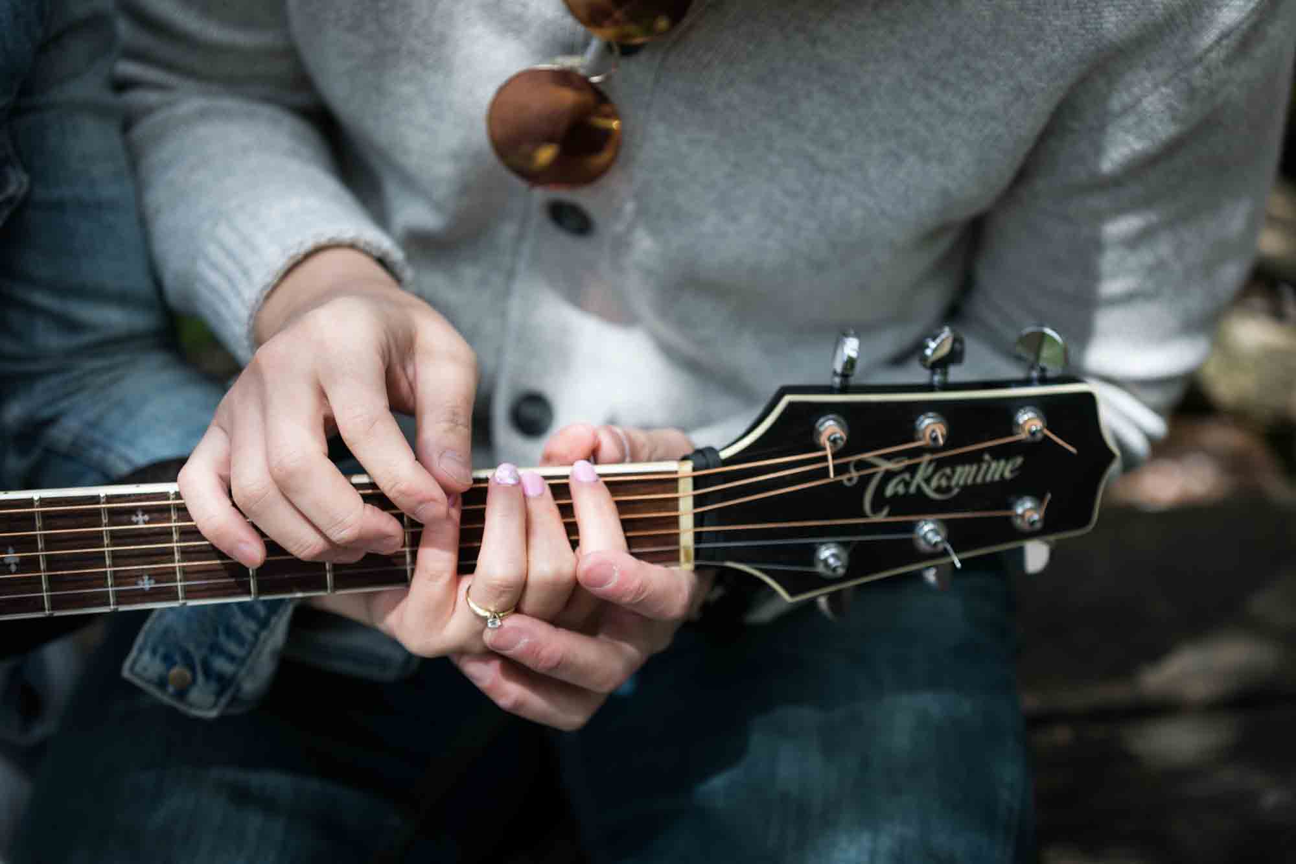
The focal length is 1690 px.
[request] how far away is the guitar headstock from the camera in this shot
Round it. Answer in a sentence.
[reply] The photo places the guitar headstock at a depth of 70cm.
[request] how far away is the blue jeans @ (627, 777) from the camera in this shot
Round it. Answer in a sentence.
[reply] The photo places the blue jeans @ (627, 777) at a depth of 82cm.
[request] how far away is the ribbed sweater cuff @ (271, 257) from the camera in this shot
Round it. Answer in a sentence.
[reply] The photo places the ribbed sweater cuff @ (271, 257) at a depth of 75cm.
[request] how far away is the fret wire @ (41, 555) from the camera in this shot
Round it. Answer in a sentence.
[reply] The photo places the fret wire @ (41, 555) at a depth of 67cm.
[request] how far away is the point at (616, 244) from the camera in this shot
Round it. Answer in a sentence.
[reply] The photo places the point at (616, 244) at a depth of 78cm.
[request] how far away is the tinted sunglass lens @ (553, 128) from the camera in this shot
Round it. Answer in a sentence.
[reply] The photo places the tinted sunglass lens @ (553, 128) at a depth of 72cm.
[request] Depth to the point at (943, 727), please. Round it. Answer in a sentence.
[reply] The camera's distance to the point at (943, 727) comes out to 81cm.
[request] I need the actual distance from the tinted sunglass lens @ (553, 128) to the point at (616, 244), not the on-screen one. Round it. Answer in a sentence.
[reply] Going straight from the tinted sunglass lens @ (553, 128) to the point at (616, 244) covers 8cm.
